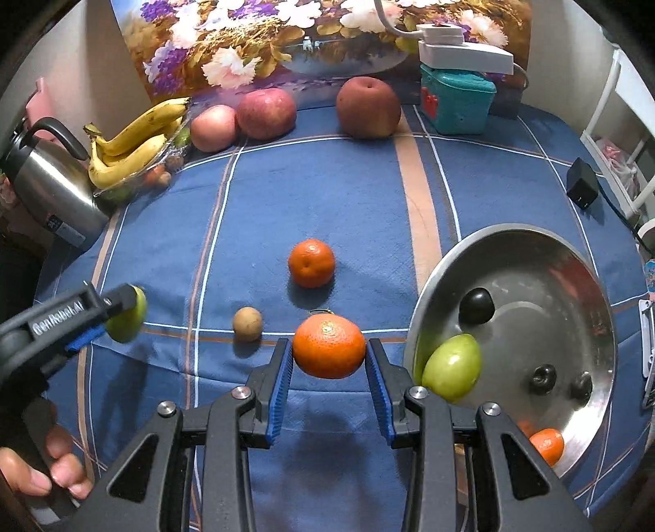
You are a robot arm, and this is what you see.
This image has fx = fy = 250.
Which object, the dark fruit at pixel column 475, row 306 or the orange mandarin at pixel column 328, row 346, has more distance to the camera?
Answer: the dark fruit
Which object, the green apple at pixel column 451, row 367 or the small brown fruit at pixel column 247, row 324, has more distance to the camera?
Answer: the small brown fruit
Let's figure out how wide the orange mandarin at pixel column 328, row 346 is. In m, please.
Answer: 0.034 m
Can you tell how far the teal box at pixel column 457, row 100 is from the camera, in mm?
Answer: 203 mm
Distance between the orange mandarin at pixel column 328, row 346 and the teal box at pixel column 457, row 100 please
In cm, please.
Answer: 29.4 cm
